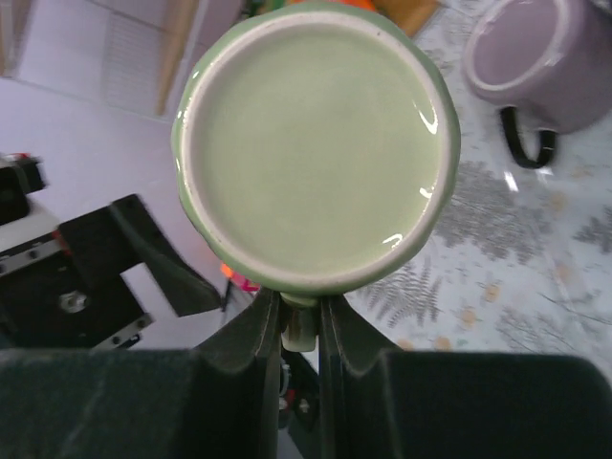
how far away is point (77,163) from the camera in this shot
The camera is 64.5 cm from point (77,163).
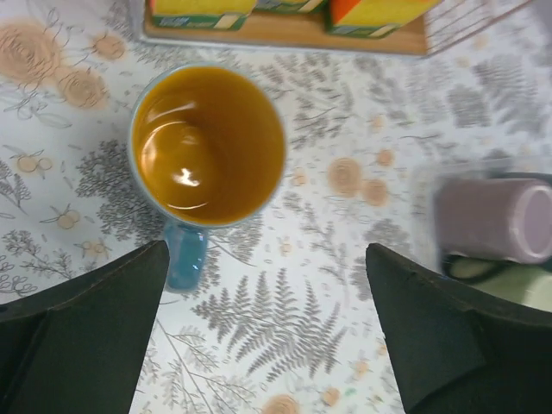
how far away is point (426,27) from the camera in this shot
The camera is 36.1 cm from point (426,27).
